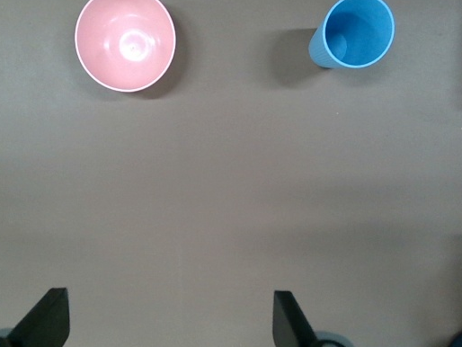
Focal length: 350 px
(1) need width of the bowl near column 124, row 30
Solution: It measures about 13.6 cm.
